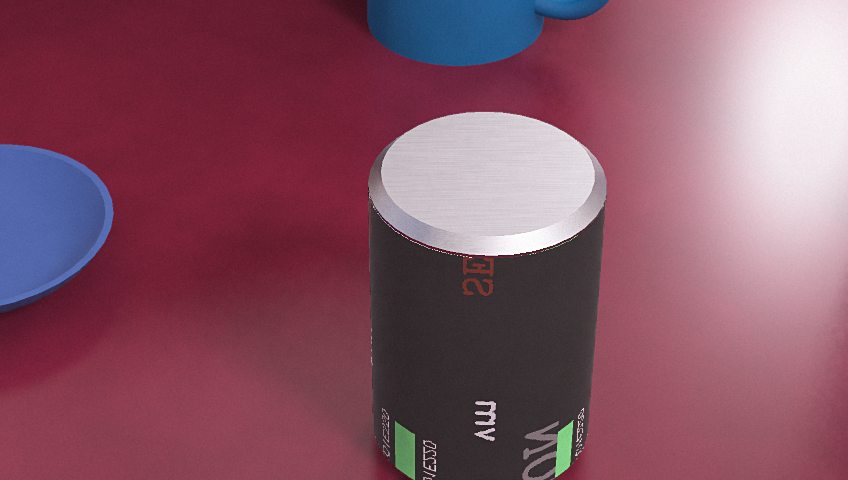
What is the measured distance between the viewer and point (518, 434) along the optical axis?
0.577 meters

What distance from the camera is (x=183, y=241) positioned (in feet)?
2.322

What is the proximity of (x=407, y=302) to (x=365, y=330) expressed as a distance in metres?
0.115

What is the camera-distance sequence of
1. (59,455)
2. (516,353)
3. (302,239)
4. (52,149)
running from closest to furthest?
1. (516,353)
2. (59,455)
3. (302,239)
4. (52,149)

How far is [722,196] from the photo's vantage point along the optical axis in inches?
28.82

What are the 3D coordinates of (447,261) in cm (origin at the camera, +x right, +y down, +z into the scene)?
(0.7, 0.6, 53.4)

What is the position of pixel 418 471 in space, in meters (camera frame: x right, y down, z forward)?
(-0.002, 0.076, 0.594)

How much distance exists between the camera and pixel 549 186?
0.550 metres

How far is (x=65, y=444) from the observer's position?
2.028 ft

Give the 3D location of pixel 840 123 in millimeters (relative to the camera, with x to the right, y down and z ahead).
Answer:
(179, -50, 774)

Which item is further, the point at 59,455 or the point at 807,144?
the point at 807,144

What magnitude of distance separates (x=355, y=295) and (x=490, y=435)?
0.124m

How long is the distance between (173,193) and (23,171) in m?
0.060

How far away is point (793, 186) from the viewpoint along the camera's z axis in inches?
29.04

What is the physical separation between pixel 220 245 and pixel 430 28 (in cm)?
15.8

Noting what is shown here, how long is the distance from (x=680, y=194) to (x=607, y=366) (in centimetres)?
11.1

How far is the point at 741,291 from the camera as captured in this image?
68.4 cm

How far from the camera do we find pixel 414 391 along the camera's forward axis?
57.3cm

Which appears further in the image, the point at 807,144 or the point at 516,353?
the point at 807,144

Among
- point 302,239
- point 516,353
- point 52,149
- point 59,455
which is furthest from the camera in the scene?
point 52,149

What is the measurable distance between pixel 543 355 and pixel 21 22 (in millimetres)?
383

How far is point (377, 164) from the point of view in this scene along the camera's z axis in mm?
562
